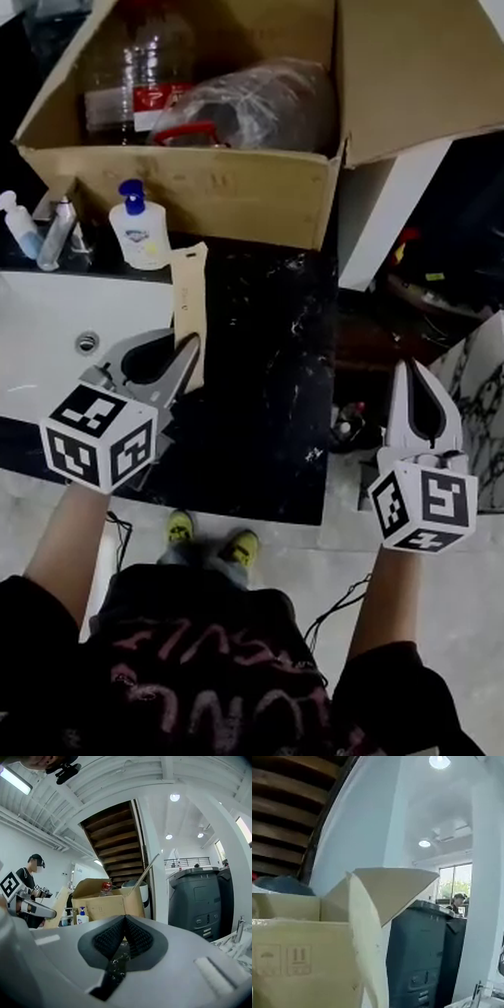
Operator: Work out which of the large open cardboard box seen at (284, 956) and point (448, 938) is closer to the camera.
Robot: The large open cardboard box seen at (284, 956), I think.
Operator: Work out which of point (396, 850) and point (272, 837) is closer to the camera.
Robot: Point (396, 850), I think.
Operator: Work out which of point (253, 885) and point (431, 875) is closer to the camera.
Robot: Point (431, 875), I think.
